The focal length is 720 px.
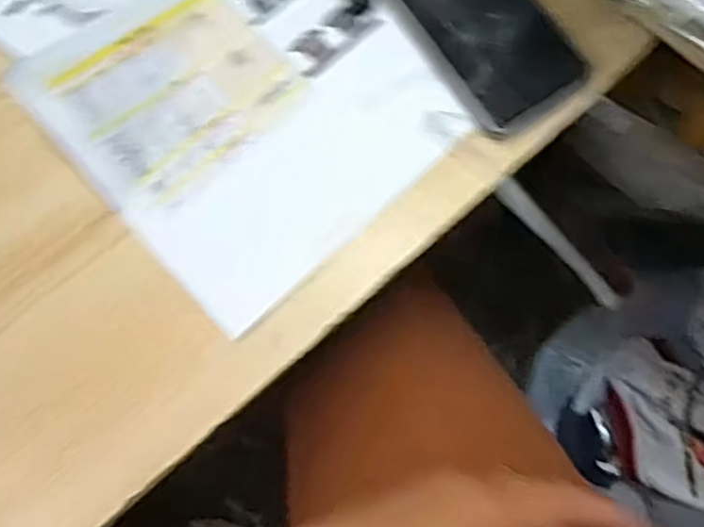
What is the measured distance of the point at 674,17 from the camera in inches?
14.42

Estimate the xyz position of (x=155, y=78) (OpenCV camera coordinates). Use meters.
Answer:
(-0.124, -0.120, 0.469)

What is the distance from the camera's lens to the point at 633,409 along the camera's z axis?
2.419 feet

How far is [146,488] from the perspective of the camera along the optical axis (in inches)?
16.23

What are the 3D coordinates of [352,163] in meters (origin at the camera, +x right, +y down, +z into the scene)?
(0.002, -0.064, 0.449)

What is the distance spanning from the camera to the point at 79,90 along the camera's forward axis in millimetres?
461

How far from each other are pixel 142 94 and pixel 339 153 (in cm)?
13.1

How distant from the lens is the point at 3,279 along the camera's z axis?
45.1 centimetres

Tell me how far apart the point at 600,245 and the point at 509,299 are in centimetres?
15.9

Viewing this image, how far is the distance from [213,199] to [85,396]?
0.133m

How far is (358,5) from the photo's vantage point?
1.564ft

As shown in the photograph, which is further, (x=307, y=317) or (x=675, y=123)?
(x=675, y=123)

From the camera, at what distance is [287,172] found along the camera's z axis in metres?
0.454

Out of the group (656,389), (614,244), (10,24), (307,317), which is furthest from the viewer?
(614,244)

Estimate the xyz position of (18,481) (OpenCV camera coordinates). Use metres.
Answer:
(-0.178, 0.116, 0.421)

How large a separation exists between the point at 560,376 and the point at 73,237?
545 mm

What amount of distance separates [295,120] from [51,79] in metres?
0.150

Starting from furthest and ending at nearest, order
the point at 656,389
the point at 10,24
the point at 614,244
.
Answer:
the point at 614,244 > the point at 656,389 > the point at 10,24

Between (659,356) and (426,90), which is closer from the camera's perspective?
(426,90)

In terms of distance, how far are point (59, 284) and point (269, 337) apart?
0.130 m

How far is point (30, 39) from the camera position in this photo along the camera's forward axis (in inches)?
18.43

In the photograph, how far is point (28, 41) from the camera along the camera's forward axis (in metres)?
0.468

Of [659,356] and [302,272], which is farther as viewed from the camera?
[659,356]
